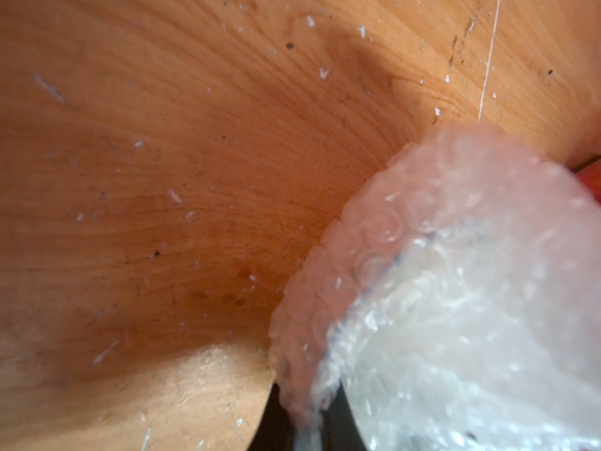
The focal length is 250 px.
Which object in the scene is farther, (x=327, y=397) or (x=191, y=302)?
(x=191, y=302)

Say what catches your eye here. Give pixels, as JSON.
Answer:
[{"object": "bubble wrap", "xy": [486, 311]}]

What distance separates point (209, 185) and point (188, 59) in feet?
0.126

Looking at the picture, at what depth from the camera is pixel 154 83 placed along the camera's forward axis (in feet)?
0.254

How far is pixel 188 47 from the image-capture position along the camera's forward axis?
8.0 centimetres

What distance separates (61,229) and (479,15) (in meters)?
0.224

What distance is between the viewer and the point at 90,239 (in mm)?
77

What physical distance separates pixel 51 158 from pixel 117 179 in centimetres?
1.5

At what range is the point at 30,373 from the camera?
0.247 ft

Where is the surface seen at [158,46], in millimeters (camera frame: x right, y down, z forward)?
(-43, -51, 76)

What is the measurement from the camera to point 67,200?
7.3cm

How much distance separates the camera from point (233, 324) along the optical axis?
10.4 centimetres

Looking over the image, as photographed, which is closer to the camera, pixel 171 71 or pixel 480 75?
pixel 171 71

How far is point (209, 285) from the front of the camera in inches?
3.80

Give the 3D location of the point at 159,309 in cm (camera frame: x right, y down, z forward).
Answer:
(-4.9, 2.8, 9.0)

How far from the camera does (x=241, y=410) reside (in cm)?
11.3

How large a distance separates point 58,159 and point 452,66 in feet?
0.604
